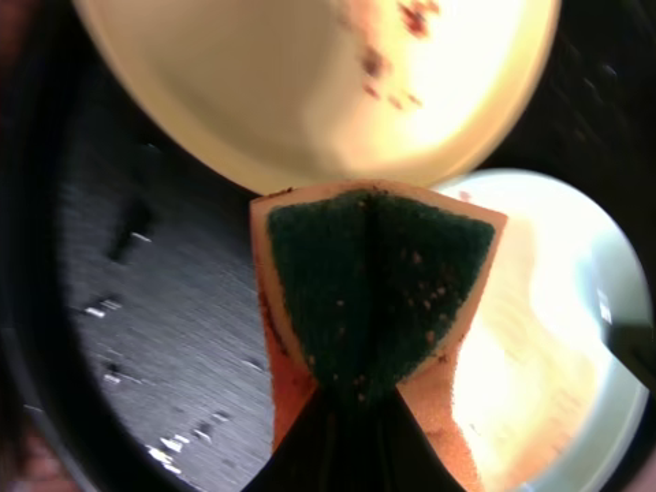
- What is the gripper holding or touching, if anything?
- It appears to be holding a sponge.
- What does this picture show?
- A sponge with a dark green scouring side and an orange body is in front of two pale, round dishes, with a dark, wet-looking surface around them.
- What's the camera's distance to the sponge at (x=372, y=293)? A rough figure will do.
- Approximately 8 cm
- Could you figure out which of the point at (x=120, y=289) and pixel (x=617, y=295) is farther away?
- Pixel (x=617, y=295)
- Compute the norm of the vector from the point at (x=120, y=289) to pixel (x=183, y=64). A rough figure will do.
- Approximately 9 cm
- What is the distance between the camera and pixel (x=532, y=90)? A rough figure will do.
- Approximately 21 cm
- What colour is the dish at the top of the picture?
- It is a cream or pale yellow colour.
